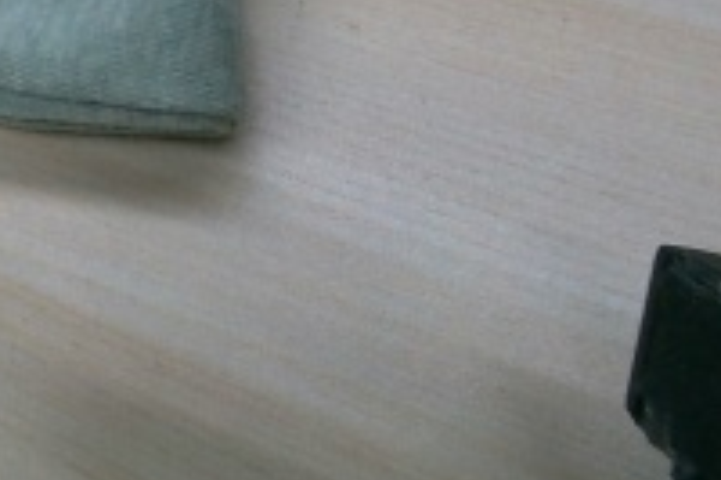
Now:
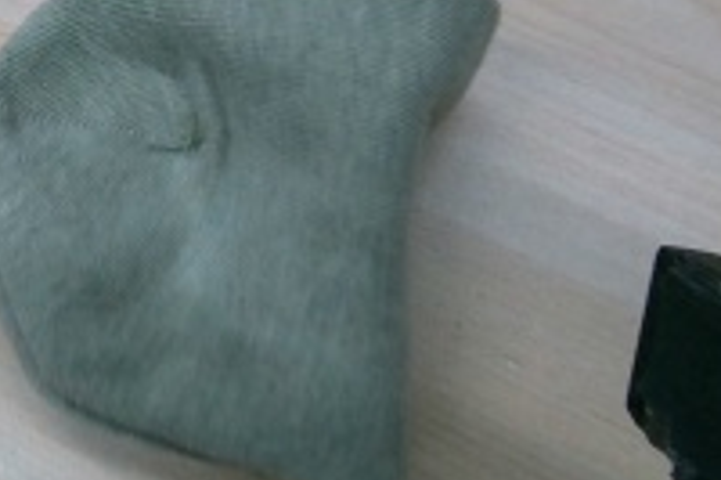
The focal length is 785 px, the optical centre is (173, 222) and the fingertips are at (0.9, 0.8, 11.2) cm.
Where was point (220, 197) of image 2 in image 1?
out of view
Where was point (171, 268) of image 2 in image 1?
out of view
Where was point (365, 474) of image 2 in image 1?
[197, 79]
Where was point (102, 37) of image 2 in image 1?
out of view
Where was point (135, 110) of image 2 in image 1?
out of view
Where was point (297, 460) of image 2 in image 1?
[125, 69]
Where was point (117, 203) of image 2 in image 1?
out of view
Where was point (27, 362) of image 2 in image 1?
out of view
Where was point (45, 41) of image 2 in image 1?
out of view
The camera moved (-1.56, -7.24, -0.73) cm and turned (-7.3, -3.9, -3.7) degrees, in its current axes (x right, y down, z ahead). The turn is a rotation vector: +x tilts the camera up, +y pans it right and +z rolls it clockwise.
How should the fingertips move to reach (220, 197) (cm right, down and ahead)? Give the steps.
Same point in image 1: out of view, so can't triangulate
Estimated depth ≈ 12.6 cm
Right of the camera = (x - centre x) * depth / focal length = (220 - 173) * 12.6 / 785 = 0.8 cm
Down from the camera = (y - centre y) * depth / focal length = (197 - 222) * 12.6 / 785 = -0.4 cm
Offset = (right, down, depth) - fingertips = (0.8, -0.4, 12.6) - (0.9, 0.8, 11.2) = (-0.1, -1.2, 1.4) cm
Between the fingers? no
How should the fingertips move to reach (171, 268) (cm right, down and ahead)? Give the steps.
Same point in image 1: out of view, so can't triangulate
Estimated depth ≈ 12.5 cm
Right of the camera = (x - centre x) * depth / focal length = (171 - 173) * 12.5 / 785 = 0.0 cm
Down from the camera = (y - centre y) * depth / focal length = (268 - 222) * 12.5 / 785 = 0.7 cm
Offset = (right, down, depth) - fingertips = (0.0, 0.7, 12.5) - (0.9, 0.8, 11.2) = (-0.9, -0.1, 1.3) cm
Between the fingers? maybe
